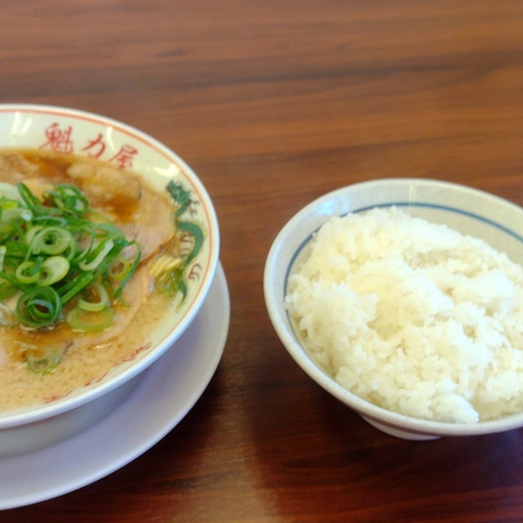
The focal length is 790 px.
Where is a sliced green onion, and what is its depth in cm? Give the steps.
Pixel: (89, 319)
Edge pixels: (65, 321), (113, 318)
Apparent span = √((113 - 65)² + (321 - 318)²) = 48 px
Real span ≈ 2.2 cm
Depth = focal length × real span / apparent span = 790 × 2.2 / 48 = 36.2 cm
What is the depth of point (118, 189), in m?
0.415
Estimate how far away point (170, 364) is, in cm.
36.4
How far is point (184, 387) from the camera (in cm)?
35.1
